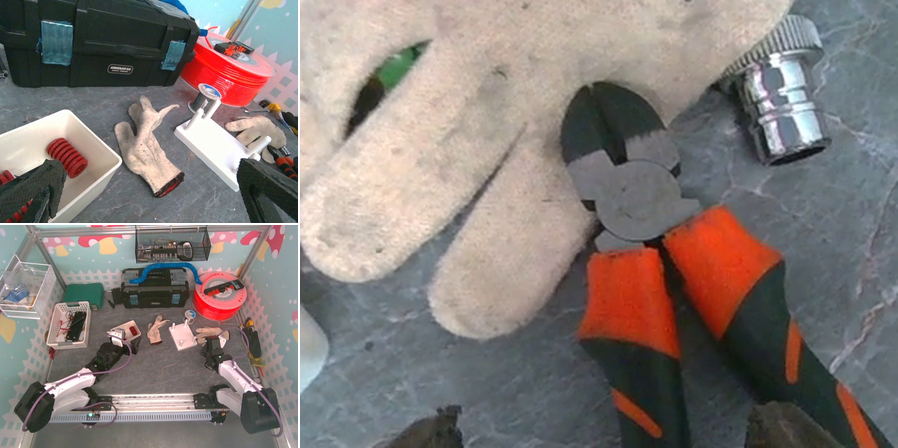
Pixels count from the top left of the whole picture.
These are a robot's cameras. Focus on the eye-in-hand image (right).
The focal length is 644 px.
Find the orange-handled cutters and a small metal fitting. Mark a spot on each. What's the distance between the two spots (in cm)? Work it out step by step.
Orange-handled cutters: at (632, 300), depth ≈ 12.6 cm
Small metal fitting: at (783, 108), depth ≈ 13.2 cm
Offset across the image ≈ 5.0 cm
Depth offset = 13.2 - 12.6 = 0.6 cm
Straight-line distance = sqrt(offset across the image^2 + depth offset^2) = sqrt(5.0^2 + 0.6^2) = 5.0 cm
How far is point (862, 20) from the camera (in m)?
0.15
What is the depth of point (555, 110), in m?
0.15
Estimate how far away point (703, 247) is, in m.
0.13
